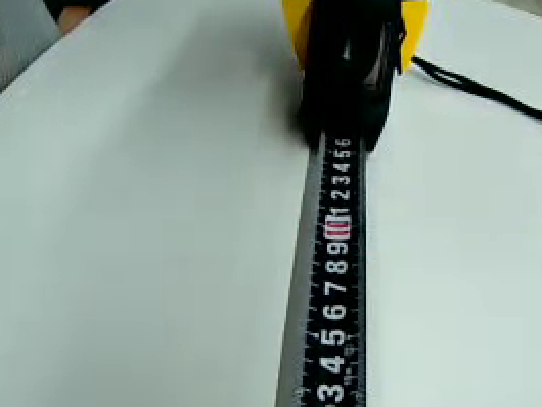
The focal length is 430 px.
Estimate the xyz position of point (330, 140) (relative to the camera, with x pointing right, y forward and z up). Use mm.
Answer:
(30, 219, 33)

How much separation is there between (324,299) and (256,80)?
0.178 m

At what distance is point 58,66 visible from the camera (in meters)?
0.309

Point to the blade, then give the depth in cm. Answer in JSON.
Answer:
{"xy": [330, 313], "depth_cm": 15.0}

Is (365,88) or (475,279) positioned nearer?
(475,279)

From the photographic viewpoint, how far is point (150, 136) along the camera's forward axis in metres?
0.240

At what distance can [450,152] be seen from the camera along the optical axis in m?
0.240

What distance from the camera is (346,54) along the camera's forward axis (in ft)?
0.664

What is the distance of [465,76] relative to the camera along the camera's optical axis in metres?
0.297

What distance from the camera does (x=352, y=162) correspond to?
20.7cm

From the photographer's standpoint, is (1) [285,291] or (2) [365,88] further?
(2) [365,88]

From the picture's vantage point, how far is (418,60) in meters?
0.308

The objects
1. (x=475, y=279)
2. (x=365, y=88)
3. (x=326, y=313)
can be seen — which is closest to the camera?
(x=326, y=313)

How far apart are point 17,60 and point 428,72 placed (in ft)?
1.134

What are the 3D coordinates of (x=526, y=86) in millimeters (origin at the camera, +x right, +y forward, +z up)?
(215, 319, 109)

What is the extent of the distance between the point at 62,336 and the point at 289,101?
0.187m

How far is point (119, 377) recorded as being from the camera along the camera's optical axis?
142 millimetres

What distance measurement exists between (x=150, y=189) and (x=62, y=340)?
0.086 metres
